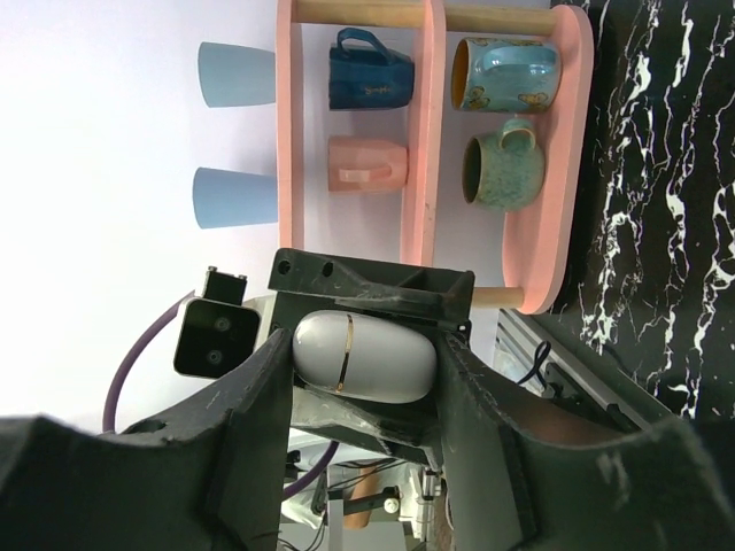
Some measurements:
Measure the straight-line distance from the spot at pixel 543,223 to the spot at pixel 202,161. Give it in centimetres. Return JSON. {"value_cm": 50.9}
Between the spot at pixel 543,223 and the spot at pixel 369,425, which is further from where the shot was taken? Return JSON. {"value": "spot at pixel 543,223"}
What's the range from the camera to the spot at pixel 18,200 (centimetres)? Return JSON. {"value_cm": 69.0}
